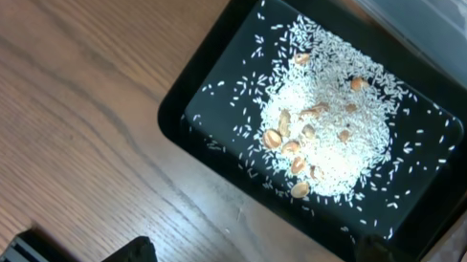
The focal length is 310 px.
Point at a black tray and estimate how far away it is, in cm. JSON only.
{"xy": [421, 218], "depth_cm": 30.0}
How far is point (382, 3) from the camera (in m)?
0.287
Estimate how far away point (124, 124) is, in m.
0.328
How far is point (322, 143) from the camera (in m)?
0.311
